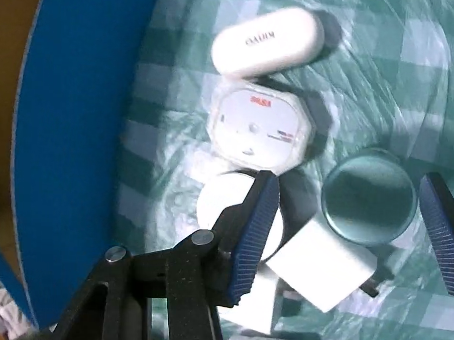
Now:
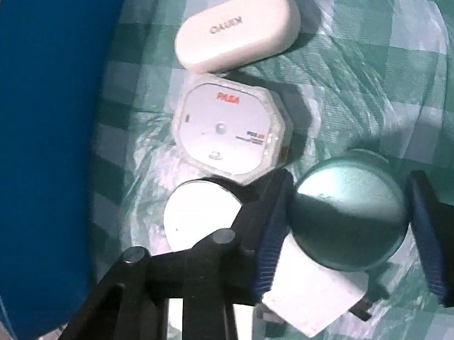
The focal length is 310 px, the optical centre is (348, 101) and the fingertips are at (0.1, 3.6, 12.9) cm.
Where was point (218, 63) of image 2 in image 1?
[252, 71]
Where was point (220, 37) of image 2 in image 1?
[254, 49]
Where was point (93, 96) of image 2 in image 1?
[124, 94]
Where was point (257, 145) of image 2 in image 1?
[287, 142]
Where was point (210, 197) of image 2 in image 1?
[243, 187]
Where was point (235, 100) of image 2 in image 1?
[267, 104]
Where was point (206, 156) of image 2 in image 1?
[239, 152]
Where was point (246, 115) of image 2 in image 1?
[277, 116]
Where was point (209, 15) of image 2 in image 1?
[245, 28]
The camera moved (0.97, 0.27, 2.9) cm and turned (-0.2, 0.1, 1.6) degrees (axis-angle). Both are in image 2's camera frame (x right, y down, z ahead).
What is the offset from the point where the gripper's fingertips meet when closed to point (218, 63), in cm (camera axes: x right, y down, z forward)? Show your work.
Same point in image 1: (252, 71)
Lens distortion: too large to triangulate
Estimated depth ≈ 15.4 cm
Right of the camera ≈ -6.9 cm
Down from the camera ≈ -2.0 cm
Offset = (right, down, depth) - fingertips = (-6.9, -2.0, 15.4) - (0.1, 3.6, 12.9) = (-7.0, -5.6, 2.5) cm
Between the fingers? no
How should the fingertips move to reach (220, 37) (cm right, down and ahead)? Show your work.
Same point in image 1: (254, 49)
Lens distortion: too large to triangulate
Estimated depth ≈ 15.0 cm
Right of the camera ≈ -6.7 cm
Down from the camera ≈ -3.3 cm
Offset = (right, down, depth) - fingertips = (-6.7, -3.3, 15.0) - (0.1, 3.6, 12.9) = (-6.8, -6.9, 2.1) cm
Between the fingers? no
